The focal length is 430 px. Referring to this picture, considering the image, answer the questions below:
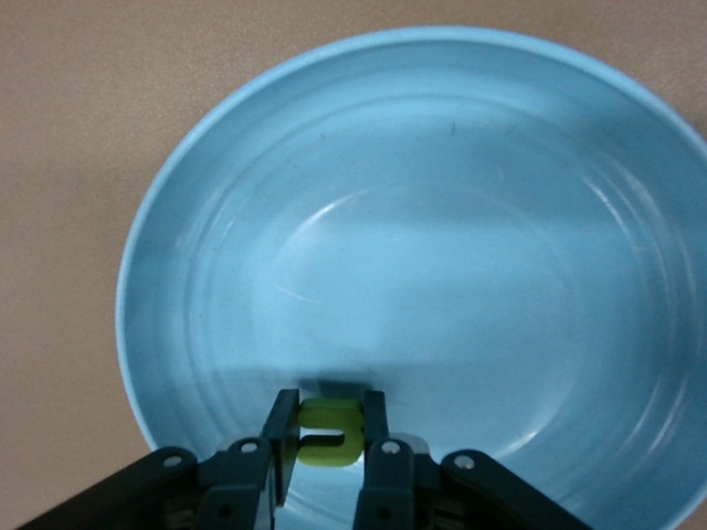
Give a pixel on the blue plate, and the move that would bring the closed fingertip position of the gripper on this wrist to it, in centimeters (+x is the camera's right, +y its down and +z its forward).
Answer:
(155,277), offset (-5.6, -6.0, -2.3)

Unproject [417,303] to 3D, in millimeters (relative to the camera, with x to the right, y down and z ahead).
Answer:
(21, 12, 150)

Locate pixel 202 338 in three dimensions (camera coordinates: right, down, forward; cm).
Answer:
(-5.6, 2.5, 15.6)

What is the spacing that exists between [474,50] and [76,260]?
0.158 m

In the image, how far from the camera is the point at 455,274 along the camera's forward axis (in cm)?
14.6

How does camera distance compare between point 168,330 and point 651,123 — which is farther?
point 168,330

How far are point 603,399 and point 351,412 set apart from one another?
0.089 metres

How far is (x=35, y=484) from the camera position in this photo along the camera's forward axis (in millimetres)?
200

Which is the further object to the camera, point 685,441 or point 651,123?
point 685,441

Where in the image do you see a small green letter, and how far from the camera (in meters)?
(351, 432), 0.149 meters

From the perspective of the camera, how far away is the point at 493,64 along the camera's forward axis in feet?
0.370

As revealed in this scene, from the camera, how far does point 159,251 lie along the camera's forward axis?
0.137m

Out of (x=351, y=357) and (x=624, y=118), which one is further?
(x=351, y=357)

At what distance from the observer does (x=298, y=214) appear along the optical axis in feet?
0.472

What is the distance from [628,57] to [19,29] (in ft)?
0.635

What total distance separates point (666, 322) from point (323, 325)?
0.374 ft

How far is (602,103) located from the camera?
0.367 ft

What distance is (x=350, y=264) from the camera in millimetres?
148

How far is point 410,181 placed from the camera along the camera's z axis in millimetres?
138
